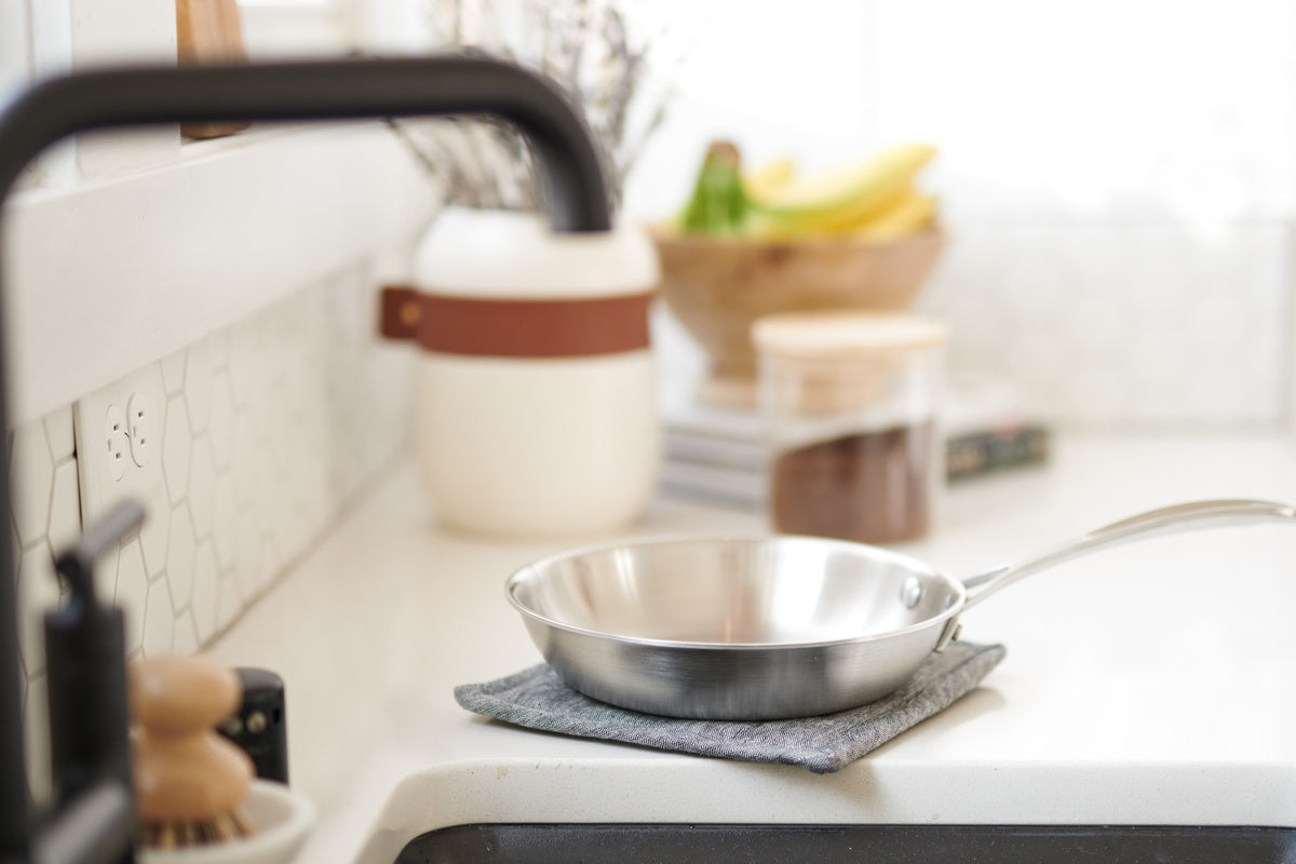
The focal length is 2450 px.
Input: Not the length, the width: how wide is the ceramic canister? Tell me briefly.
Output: 17 centimeters, roughly.
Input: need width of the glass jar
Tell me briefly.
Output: Roughly 12 centimeters.
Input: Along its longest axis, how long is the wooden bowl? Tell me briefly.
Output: Probably 21 centimeters.
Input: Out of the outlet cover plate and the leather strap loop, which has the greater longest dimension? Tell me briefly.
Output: That's the leather strap loop.
